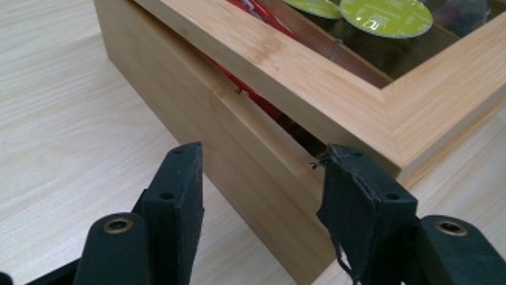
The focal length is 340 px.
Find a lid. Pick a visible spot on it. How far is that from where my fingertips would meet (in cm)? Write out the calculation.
Where the fingertips would meet: at (265, 177), depth ≈ 11.4 cm
Lid: at (382, 11), depth ≈ 19.6 cm
Forward = object depth − fingertip depth = 19.6 − 11.4 = 8.2 cm
Right of the fingertips ≈ 7.6 cm
Down from the fingertips ≈ -9.2 cm
Straight-line distance = √(forward² + right² + down²) = √(8.2² + 7.6² + (-9.2)²) = 14.5 cm
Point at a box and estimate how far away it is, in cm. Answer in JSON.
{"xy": [172, 27], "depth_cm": 16.3}
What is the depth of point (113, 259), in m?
0.061
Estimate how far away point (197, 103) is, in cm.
17.4
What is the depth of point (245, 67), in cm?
12.2
